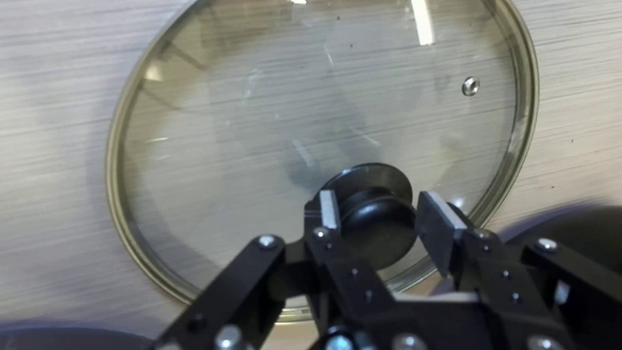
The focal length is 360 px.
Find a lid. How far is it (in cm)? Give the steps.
Pixel: (285, 90)
Edges: (107, 174), (535, 60)
Span in the image = sqrt((535 - 107)^2 + (174 - 60)^2) = 443 px
Physical span ≈ 23.7 cm
Distance = focal length * physical span / span in the image = 360 * 23.7 / 443 = 19.3 cm
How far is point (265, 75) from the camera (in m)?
0.172
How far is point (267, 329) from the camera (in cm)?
11.5
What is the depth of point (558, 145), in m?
0.256
